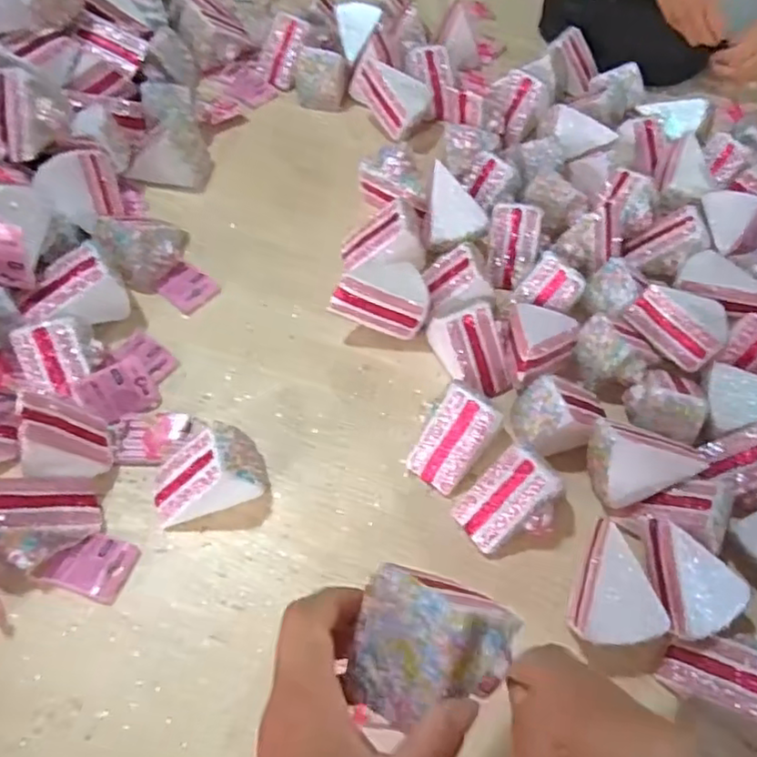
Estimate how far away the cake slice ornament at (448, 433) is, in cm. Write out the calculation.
Edge pixels: (480, 396), (423, 482)
Actual size: about 8.9 cm
Apparent size = sqrt((480 - 423)^2 + (482 - 396)^2) = 103 px
Focal length: about 630 px
Depth = focal length * actual size / apparent size = 630 * 8.9 / 103 = 54.4 cm
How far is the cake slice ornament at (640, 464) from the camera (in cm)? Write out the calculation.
Edge pixels: (587, 462), (707, 463)
Actual size: about 10.4 cm
Apparent size = sqrt((707 - 587)^2 + (463 - 462)^2) = 120 px
Depth = focal length * actual size / apparent size = 630 * 10.4 / 120 = 54.6 cm
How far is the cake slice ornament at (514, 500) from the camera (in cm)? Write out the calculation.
Edge pixels: (468, 537), (544, 461)
Actual size: about 8.8 cm
Apparent size = sqrt((544 - 468)^2 + (537 - 461)^2) = 107 px
Depth = focal length * actual size / apparent size = 630 * 8.8 / 107 = 51.8 cm
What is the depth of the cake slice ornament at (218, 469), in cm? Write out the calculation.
Edge pixels: (153, 497), (264, 461)
Actual size: about 9.6 cm
Apparent size = sqrt((264 - 153)^2 + (497 - 461)^2) = 117 px
Depth = focal length * actual size / apparent size = 630 * 9.6 / 117 = 51.7 cm
